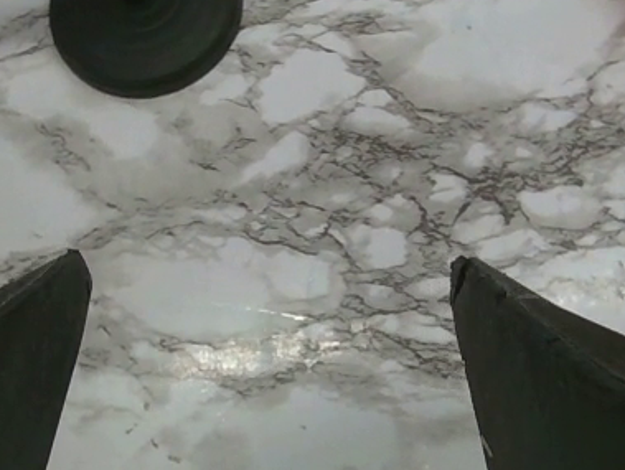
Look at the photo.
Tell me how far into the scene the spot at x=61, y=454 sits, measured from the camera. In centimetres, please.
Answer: around 31.6 centimetres
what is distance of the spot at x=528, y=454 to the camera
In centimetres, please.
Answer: around 10.7 centimetres
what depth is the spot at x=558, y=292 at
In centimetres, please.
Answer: around 31.9 centimetres
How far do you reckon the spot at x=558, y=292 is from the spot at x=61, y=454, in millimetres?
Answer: around 254 millimetres
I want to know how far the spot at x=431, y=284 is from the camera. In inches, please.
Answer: around 12.7 inches
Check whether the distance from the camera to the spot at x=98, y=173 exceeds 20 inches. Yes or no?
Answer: no
